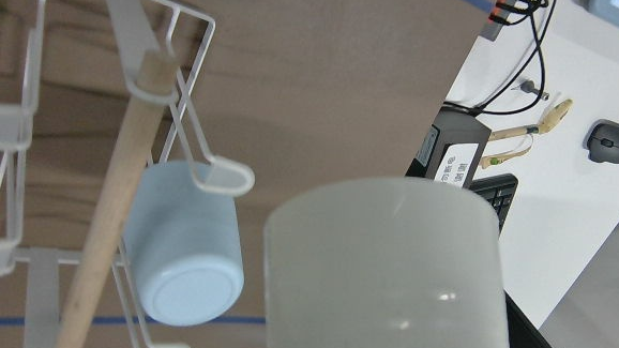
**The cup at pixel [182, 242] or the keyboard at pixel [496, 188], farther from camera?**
The keyboard, I'd say.

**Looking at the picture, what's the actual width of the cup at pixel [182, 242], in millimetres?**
62mm wide.

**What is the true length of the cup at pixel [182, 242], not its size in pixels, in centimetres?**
Maybe 9.9cm.

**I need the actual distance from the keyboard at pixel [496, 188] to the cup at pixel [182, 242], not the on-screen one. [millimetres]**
About 580mm, straight-line.

